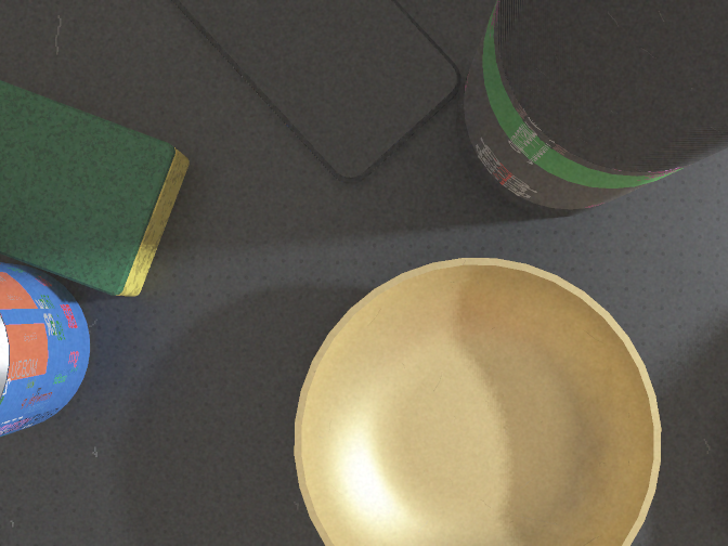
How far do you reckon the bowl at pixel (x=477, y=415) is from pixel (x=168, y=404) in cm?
13.9
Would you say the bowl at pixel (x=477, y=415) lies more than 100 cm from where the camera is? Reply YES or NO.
NO
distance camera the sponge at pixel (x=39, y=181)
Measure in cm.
42.5
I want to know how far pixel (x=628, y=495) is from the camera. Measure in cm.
42.7
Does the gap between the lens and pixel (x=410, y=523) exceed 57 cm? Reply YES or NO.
NO
